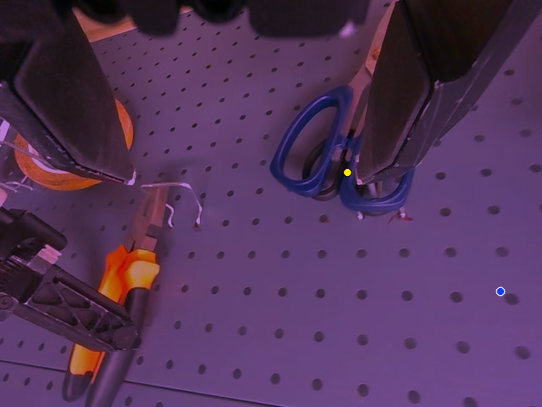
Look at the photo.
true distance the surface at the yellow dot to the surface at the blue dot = 9.9 centimetres
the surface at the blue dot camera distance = 16.9 centimetres
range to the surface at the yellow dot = 18.9 centimetres
